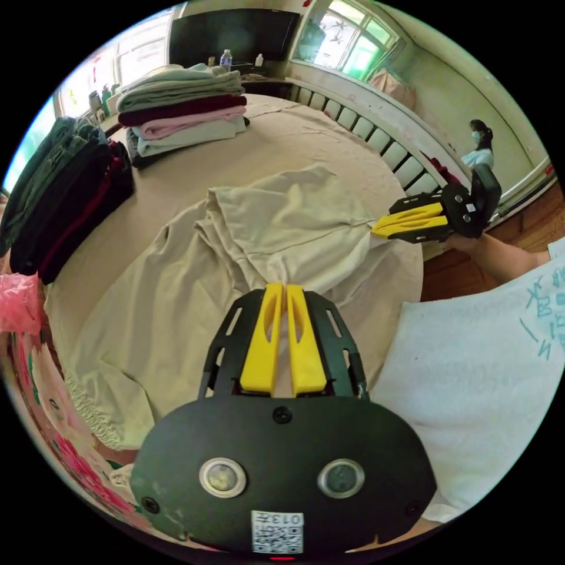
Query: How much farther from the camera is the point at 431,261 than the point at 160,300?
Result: 81.1 cm.
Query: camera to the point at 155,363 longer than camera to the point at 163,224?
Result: No.
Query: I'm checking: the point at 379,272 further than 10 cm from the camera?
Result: Yes.
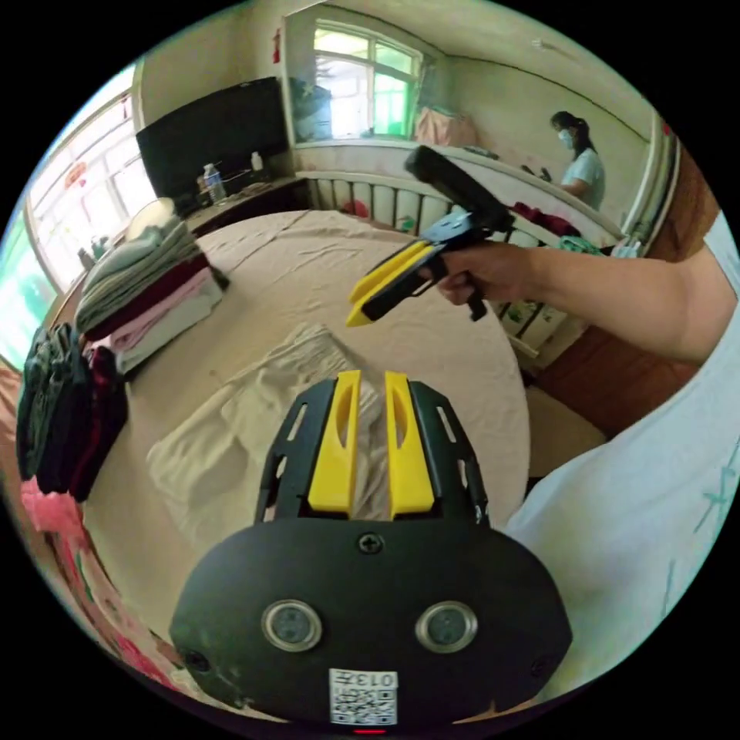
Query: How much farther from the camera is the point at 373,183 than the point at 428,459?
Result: 67.2 cm.
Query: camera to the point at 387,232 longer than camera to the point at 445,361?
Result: Yes.
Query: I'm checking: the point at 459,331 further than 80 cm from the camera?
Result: No.
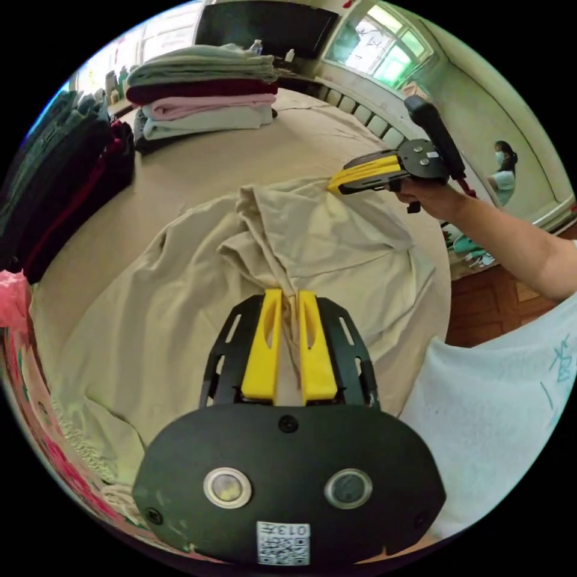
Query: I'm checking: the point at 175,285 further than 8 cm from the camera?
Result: Yes.
